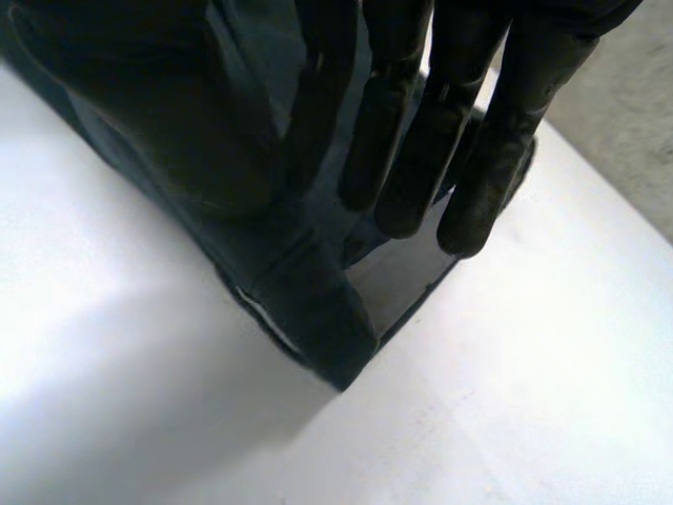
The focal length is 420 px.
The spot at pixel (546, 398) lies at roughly ten inches from the camera.
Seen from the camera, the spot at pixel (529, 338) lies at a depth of eleven inches.
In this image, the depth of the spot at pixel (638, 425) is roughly twelve inches.
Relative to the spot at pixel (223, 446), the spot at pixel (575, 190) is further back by fourteen inches.
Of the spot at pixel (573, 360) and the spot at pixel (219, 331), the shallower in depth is the spot at pixel (219, 331).
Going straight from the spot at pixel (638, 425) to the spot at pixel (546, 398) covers four inches.
